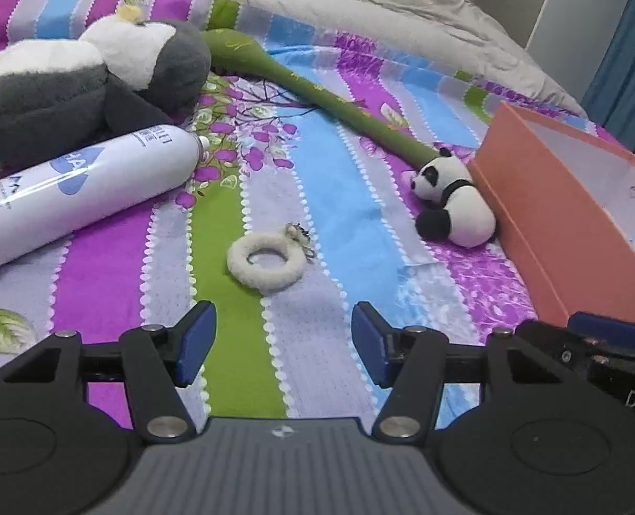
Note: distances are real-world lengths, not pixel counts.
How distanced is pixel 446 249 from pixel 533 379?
305mm

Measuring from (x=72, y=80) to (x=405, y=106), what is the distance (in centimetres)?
46.3

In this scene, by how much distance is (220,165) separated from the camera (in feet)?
1.200

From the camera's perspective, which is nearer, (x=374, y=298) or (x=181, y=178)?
(x=374, y=298)

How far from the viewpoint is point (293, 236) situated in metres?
0.308

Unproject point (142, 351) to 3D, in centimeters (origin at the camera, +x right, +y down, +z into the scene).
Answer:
(-4.0, 2.3, 8.4)

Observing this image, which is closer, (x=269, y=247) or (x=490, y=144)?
(x=269, y=247)

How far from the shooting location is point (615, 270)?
0.813 ft

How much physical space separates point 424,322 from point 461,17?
1.141 m

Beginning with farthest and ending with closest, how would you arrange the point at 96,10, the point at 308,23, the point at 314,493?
the point at 308,23 > the point at 96,10 > the point at 314,493

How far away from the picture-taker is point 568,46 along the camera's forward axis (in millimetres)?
1643

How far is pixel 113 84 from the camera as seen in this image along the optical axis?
30.7cm

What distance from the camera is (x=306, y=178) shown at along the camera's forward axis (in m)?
0.384

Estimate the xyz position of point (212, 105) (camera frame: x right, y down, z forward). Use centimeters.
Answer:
(-11.8, -17.3, 41.4)

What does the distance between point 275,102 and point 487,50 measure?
673 millimetres

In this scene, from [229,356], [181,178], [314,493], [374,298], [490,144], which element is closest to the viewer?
[314,493]

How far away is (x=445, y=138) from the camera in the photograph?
1.746 ft

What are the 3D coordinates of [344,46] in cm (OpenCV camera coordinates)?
(5.2, -36.0, 60.8)

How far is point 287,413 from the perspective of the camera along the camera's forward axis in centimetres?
21.8

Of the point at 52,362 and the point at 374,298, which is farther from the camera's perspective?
the point at 374,298

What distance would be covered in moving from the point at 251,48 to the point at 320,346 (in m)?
0.440

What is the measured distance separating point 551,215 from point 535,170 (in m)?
0.051

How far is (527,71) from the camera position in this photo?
0.812 metres
